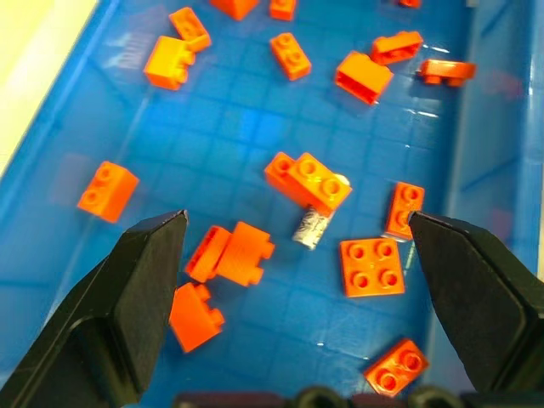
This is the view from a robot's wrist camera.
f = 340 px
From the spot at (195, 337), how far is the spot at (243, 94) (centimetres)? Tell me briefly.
About 15.3 centimetres, straight-line.
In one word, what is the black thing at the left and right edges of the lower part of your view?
Gripper
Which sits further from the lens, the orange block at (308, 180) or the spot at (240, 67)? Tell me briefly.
It would be the spot at (240, 67).
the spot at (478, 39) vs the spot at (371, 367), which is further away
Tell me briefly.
Probably the spot at (478, 39).
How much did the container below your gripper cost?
I can't tell what it cost from the photo.
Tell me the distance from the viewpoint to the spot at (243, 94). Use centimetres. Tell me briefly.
Around 22.4 centimetres.
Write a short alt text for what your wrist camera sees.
Toy bricks scattered in a blue bin
